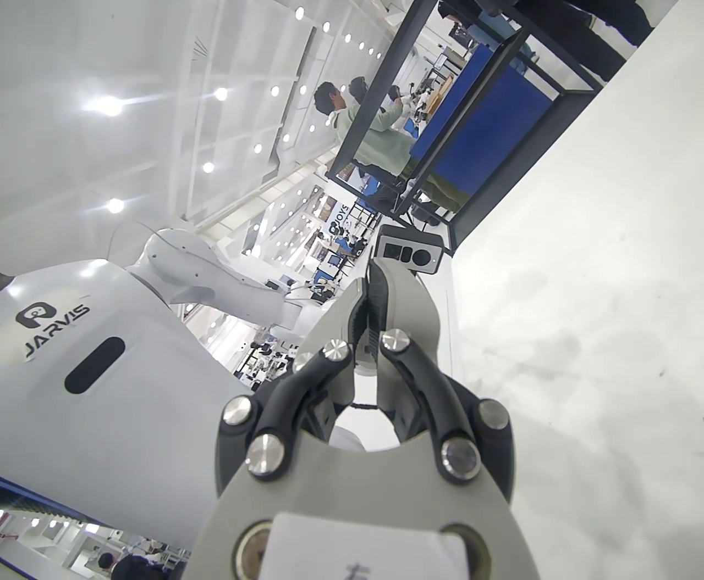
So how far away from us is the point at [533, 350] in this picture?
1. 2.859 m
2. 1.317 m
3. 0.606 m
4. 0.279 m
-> 4
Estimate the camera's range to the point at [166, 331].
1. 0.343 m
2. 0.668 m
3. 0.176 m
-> 1
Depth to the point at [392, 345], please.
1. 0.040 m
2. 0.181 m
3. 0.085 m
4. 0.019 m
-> 3
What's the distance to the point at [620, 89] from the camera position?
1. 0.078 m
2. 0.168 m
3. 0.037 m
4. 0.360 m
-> 4
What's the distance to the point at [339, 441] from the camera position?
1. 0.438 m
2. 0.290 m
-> 1
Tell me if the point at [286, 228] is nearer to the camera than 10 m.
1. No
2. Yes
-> 2
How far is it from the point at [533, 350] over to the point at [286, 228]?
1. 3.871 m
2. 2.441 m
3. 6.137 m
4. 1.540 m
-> 3
